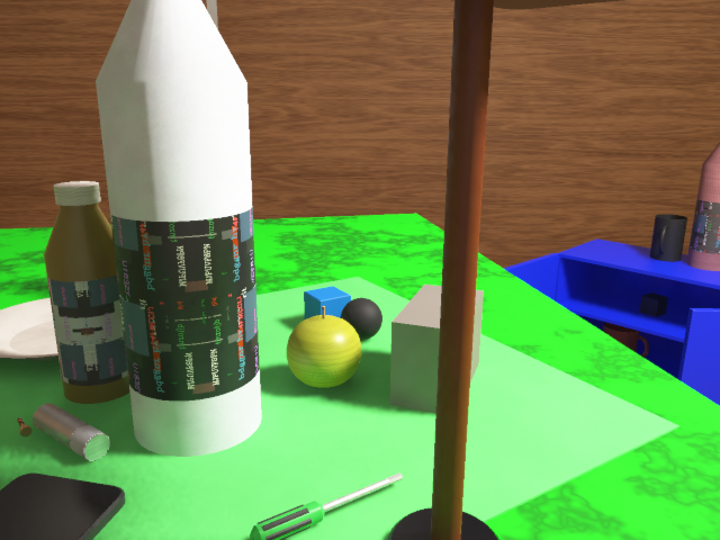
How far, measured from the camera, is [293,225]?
3.542 ft

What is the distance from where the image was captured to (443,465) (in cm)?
29.4

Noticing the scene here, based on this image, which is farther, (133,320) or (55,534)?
(133,320)

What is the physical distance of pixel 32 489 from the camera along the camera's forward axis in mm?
353

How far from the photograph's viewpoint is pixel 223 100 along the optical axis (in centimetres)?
35.4

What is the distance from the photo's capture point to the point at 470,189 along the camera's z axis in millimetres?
256

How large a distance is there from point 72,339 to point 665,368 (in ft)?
4.82

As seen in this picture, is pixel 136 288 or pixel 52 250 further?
pixel 52 250

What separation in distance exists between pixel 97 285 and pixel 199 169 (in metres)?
0.15

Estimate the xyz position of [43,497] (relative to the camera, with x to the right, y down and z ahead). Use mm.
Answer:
(-177, 128, 346)

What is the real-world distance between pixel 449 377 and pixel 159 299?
0.19 meters

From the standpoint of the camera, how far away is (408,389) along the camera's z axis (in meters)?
0.46

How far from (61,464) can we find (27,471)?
0.062 ft

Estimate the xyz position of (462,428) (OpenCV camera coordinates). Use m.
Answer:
(0.048, 0.074, 0.289)

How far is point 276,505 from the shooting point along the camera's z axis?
0.35 meters

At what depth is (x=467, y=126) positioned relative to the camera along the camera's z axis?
249 mm

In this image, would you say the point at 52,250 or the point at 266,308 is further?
the point at 266,308
